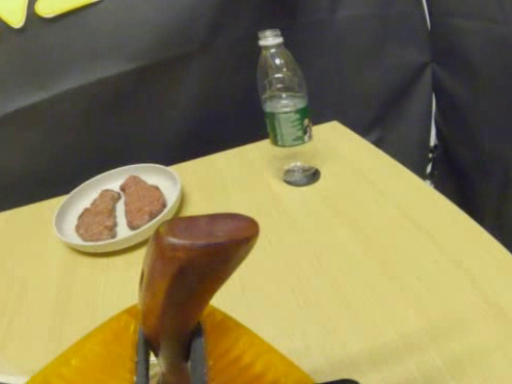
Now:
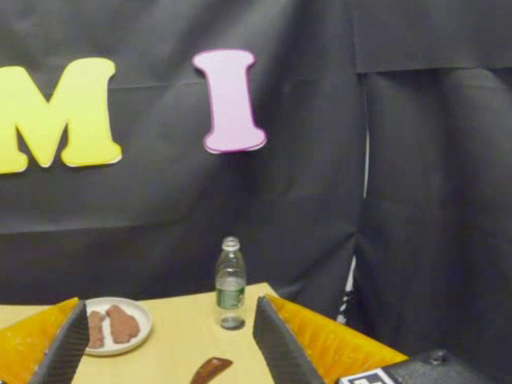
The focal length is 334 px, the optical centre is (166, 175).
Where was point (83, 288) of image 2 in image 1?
[99, 165]
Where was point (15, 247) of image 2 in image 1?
[5, 135]
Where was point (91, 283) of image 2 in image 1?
[108, 157]
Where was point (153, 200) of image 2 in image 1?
[161, 35]
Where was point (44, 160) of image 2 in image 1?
[16, 20]
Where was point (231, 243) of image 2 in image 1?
[271, 38]
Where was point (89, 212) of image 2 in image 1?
[83, 67]
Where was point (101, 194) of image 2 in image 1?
[92, 39]
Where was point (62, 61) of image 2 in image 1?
out of view
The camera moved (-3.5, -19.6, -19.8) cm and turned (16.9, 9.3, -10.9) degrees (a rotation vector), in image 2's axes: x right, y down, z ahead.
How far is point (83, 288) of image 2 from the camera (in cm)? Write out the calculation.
In image 1: (99, 165)
Lens distortion: too large to triangulate
Depth by eye ≈ 82.8 cm
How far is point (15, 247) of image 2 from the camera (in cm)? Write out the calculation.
In image 1: (5, 135)
Lens distortion: too large to triangulate
Depth by eye ≈ 77.9 cm
